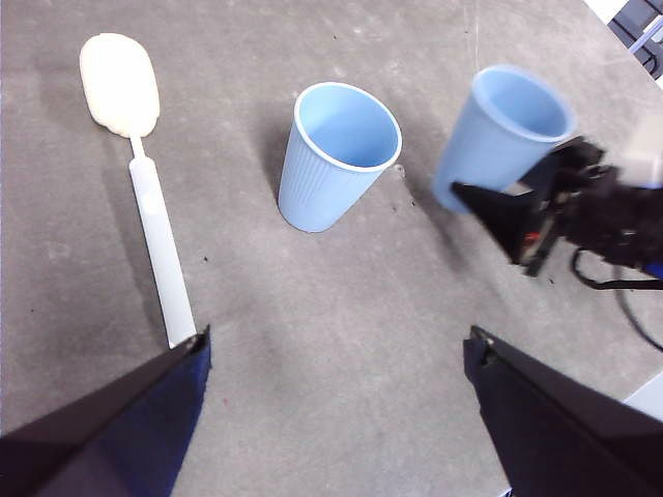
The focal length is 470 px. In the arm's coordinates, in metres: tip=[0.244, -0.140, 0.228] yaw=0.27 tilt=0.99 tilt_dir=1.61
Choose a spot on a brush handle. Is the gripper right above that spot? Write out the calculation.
Brush handle: at (167, 268)
Going straight down, the gripper lands at: (229, 472)
Error right in the picture ~ -0.064 m
Error up in the picture ~ 0.127 m
Picture right, in the arm's axes = (cos(yaw), sin(yaw)) = (cos(0.27), sin(0.27)) = (0.964, 0.267)
Picture up, in the arm's axes = (-sin(yaw), cos(yaw)) = (-0.267, 0.964)
Move = error right * picture right + error up * picture up = -0.064 * (0.964, 0.267) + 0.127 * (-0.267, 0.964) = (-0.096, 0.105) m
New position = tip + move = (0.244, -0.140) + (-0.096, 0.105) = (0.148, -0.035) m
Distance to move = sqrt((-0.096)**2 + 0.105**2) = 0.142 m
Lined up (within 0.02 m)? 0.142 >= 0.02, so no
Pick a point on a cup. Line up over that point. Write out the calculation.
Cup: at (344, 140)
Going straight down, the gripper lands at: (229, 472)
Error right in the picture ~ 0.056 m
Error up in the picture ~ 0.251 m
Picture right, in the arm's axes = (cos(yaw), sin(yaw)) = (cos(0.27), sin(0.27)) = (0.964, 0.267)
Picture up, in the arm's axes = (-sin(yaw), cos(yaw)) = (-0.267, 0.964)
Move = error right * picture right + error up * picture up = 0.056 * (0.964, 0.267) + 0.251 * (-0.267, 0.964) = (-0.013, 0.257) m
New position = tip + move = (0.244, -0.140) + (-0.013, 0.257) = (0.231, 0.117) m
Distance to move = sqrt((-0.013)**2 + 0.257**2) = 0.257 m
Lined up to begin with (within 0.02 m)? 0.257 >= 0.02, so no
